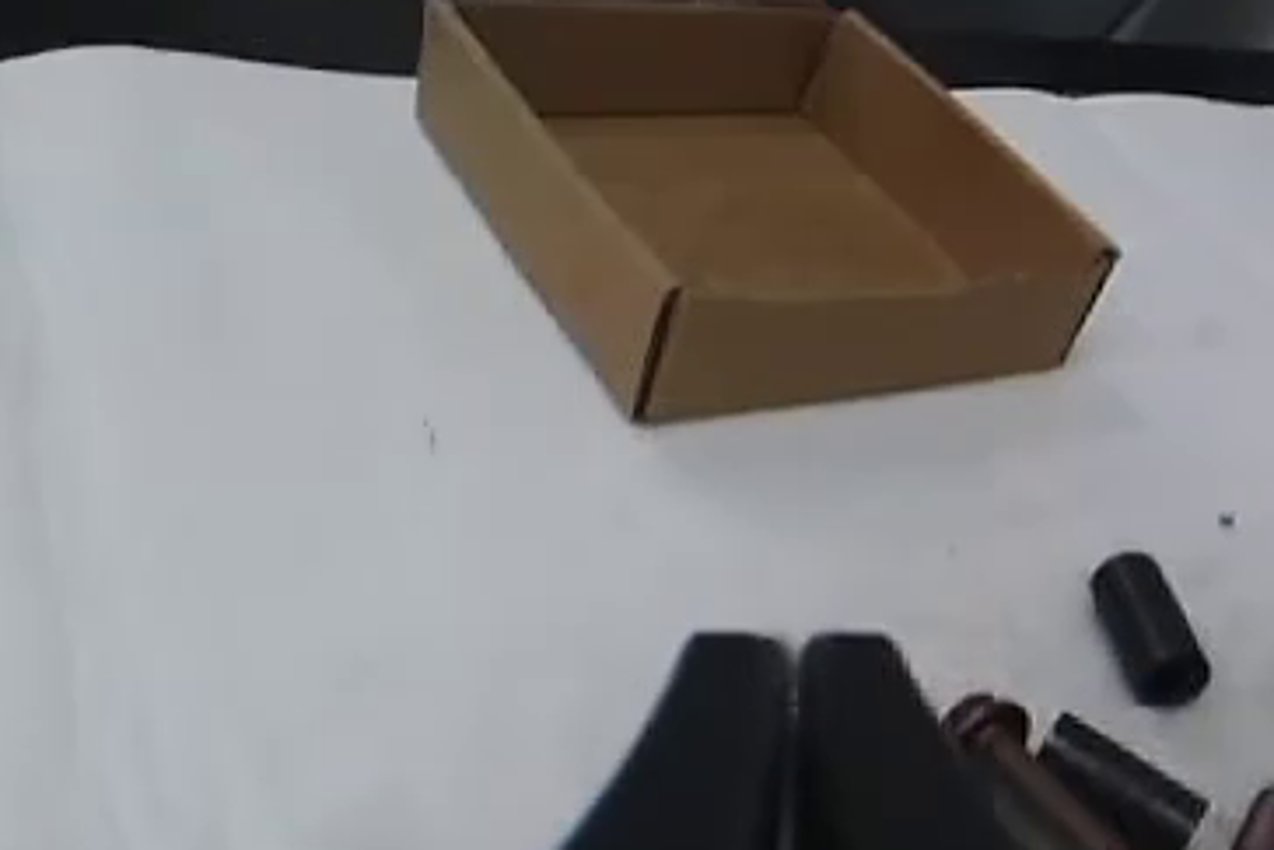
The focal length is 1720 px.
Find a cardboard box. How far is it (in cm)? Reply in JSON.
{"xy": [743, 197], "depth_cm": 53.5}
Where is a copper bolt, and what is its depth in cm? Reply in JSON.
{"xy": [992, 729], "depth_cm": 35.0}
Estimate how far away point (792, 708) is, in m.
0.104
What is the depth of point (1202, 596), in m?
0.430
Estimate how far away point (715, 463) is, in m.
0.419
